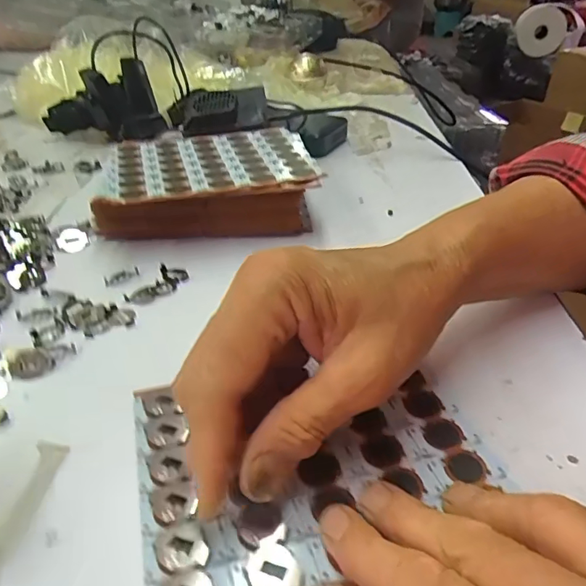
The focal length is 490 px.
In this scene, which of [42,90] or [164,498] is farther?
[42,90]

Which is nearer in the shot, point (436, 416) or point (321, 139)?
point (436, 416)

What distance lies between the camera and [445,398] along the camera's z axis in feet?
0.80

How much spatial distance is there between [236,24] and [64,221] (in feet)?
1.65

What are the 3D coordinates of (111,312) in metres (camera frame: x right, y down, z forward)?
(-0.112, 0.012, 0.303)

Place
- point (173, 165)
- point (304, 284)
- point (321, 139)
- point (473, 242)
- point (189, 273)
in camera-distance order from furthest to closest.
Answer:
point (321, 139) > point (173, 165) > point (189, 273) > point (473, 242) > point (304, 284)

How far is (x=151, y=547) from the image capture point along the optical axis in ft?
0.60

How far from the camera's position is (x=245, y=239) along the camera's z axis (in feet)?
1.24

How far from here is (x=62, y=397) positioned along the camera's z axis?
249 millimetres

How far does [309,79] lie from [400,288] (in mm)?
547

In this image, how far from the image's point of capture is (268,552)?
18.0cm

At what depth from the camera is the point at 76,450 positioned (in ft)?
0.73

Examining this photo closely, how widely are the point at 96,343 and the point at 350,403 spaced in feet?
0.55

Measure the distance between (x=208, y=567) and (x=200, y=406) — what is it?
0.193 ft

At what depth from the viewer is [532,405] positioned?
242mm

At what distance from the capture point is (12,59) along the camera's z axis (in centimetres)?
88.2

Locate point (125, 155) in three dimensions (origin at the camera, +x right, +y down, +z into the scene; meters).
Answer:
(-0.133, -0.110, 0.392)

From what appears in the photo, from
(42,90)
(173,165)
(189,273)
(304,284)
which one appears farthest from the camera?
(42,90)

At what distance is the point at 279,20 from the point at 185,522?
2.870 ft

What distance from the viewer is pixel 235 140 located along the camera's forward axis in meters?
0.42

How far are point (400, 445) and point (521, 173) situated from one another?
178mm

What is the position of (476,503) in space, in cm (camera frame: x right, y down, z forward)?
(6.7, 7.7, 18.1)
